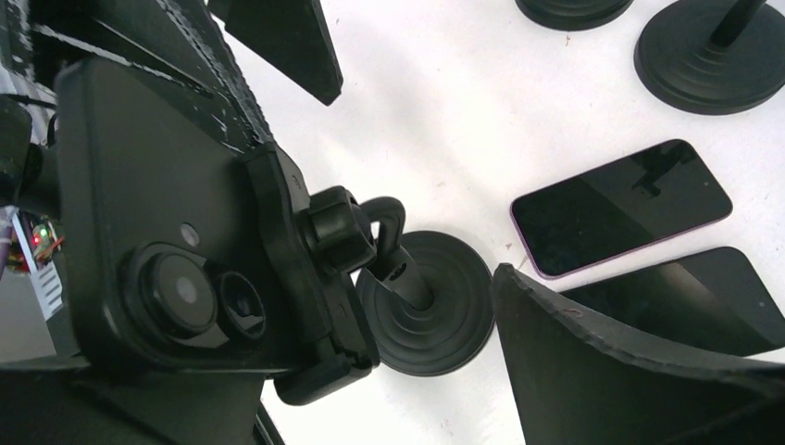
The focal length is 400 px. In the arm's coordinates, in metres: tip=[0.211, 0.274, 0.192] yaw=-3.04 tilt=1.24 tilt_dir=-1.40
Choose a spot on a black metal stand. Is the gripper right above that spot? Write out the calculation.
Black metal stand: at (440, 305)
Going straight down, the gripper lands at: (389, 273)
Error right in the image ~ 0.000 m
Error up in the image ~ 0.014 m (measured in the arm's xy plane; from this camera angle, the point appears below the landing spot)
Image right, in the arm's axes = (cos(yaw), sin(yaw)) = (cos(-3.04), sin(-3.04)) = (-0.995, -0.101)
Image up, in the arm's axes = (-sin(yaw), cos(yaw)) = (0.101, -0.995)
Move = error right * image right + error up * image up = 0.000 * (-0.995, -0.101) + 0.014 * (0.101, -0.995) = (0.001, -0.014) m
New position = tip + move = (0.211, 0.274) + (0.001, -0.014) = (0.212, 0.260) m
Distance to move = sqrt(0.001**2 + (-0.014)**2) = 0.014 m
Lined up (within 0.02 m)? 0.014 < 0.02, so yes
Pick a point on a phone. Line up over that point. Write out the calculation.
Phone: at (653, 195)
Going straight down, the gripper lands at: (389, 273)
Error right in the image ~ 0.167 m
Error up in the image ~ 0.092 m
Image right, in the arm's axes = (cos(yaw), sin(yaw)) = (cos(-3.04), sin(-3.04)) = (-0.995, -0.101)
Image up, in the arm's axes = (-sin(yaw), cos(yaw)) = (0.101, -0.995)
Move = error right * image right + error up * image up = 0.167 * (-0.995, -0.101) + 0.092 * (0.101, -0.995) = (-0.157, -0.108) m
New position = tip + move = (0.211, 0.274) + (-0.157, -0.108) = (0.054, 0.166) m
Distance to move = sqrt((-0.157)**2 + (-0.108)**2) = 0.191 m
Lined up to begin with (within 0.02 m)? 0.191 >= 0.02, so no
